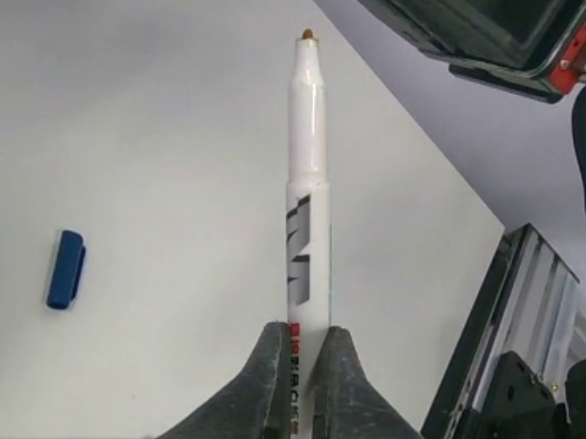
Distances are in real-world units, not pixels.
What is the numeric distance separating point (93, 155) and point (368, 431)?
1.073 feet

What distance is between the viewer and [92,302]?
331 mm

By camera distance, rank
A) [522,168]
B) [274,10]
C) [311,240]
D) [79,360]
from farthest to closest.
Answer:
[522,168]
[274,10]
[79,360]
[311,240]

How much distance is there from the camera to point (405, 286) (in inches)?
19.44

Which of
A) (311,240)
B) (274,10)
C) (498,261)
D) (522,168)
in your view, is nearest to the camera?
(311,240)

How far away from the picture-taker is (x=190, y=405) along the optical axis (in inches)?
13.17

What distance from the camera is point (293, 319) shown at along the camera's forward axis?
5.41 inches

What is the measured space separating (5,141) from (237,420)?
0.306 meters

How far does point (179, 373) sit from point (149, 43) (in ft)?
0.775

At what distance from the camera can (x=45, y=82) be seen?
1.250ft

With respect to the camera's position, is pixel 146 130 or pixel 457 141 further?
pixel 457 141

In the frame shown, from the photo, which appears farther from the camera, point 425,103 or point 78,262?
point 425,103

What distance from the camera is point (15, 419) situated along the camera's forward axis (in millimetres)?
282

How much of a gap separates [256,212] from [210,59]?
129 millimetres

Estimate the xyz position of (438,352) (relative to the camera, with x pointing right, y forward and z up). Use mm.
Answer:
(116, 480, -106)

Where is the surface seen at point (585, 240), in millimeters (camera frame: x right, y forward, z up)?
(323, 660, -23)

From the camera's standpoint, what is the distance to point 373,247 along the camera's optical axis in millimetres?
494

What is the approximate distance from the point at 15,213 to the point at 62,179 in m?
0.036

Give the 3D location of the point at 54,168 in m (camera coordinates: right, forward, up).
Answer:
(-0.132, 0.357, 0.028)

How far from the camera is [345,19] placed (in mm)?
643

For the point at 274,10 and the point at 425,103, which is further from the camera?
the point at 425,103

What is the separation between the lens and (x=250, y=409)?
92 millimetres

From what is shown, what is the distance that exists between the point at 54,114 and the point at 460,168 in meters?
0.440
